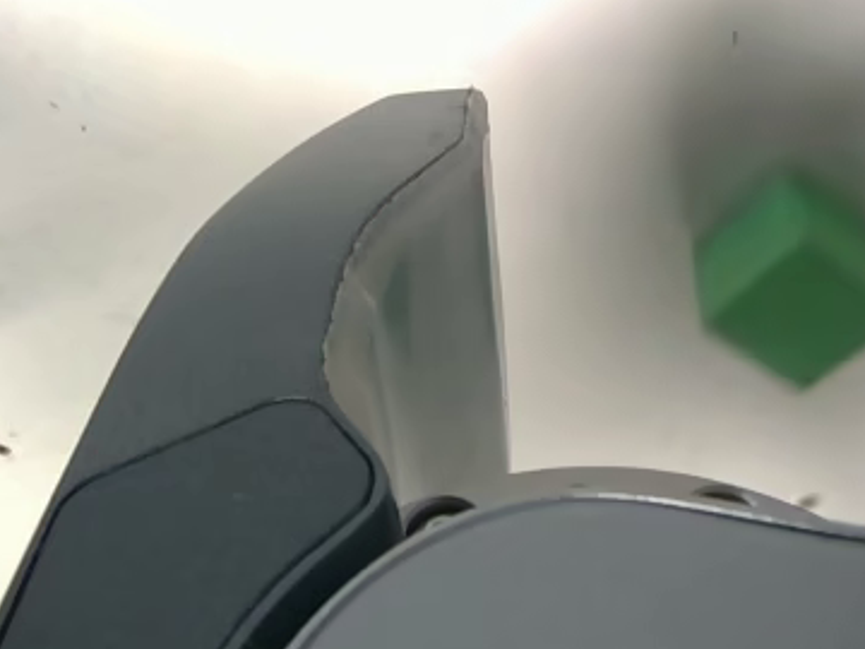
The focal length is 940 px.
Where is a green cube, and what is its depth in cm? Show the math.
Pixel: (796, 275)
Edge pixels: (736, 213), (857, 352)
Apparent size = √((857 − 736)² + (352 − 213)²) = 184 px
Physical size ≈ 5.1 cm
Distance = focal length × physical size ÷ apparent size = 940 × 5.1 ÷ 184 = 26.1 cm
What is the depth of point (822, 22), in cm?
25.1
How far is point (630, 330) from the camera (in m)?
0.314
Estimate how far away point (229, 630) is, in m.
0.060
